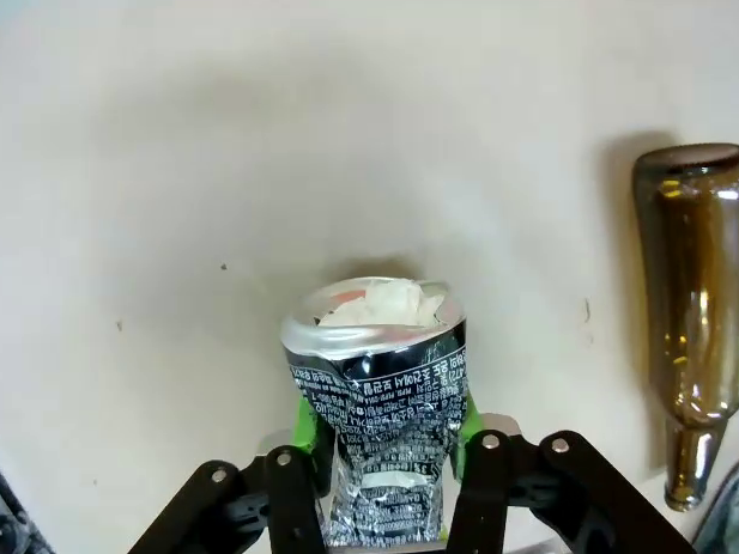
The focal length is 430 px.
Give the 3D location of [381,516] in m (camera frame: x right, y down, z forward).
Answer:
(0.004, 0.072, 0.117)

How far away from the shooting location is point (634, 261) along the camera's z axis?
169 mm

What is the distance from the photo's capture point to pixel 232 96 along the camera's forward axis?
0.455ft

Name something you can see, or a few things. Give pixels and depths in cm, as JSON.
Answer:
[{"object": "black can", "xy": [379, 372], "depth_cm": 11.0}]

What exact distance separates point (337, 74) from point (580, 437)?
0.137m

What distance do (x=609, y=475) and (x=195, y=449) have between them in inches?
6.52

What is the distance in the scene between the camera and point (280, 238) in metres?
0.154

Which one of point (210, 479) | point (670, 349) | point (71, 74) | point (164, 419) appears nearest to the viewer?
point (210, 479)

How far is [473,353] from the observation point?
17.2 cm

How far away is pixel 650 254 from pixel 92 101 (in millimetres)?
225

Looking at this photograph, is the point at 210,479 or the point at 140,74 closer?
the point at 210,479

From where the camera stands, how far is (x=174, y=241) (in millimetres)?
150

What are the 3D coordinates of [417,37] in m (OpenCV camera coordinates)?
(0.017, -0.086, 0.139)

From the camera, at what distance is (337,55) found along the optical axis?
0.453 feet

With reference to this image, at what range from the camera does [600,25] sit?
0.141m

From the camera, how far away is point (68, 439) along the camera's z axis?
0.169 m

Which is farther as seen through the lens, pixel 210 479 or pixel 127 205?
pixel 127 205

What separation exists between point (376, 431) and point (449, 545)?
0.048 m
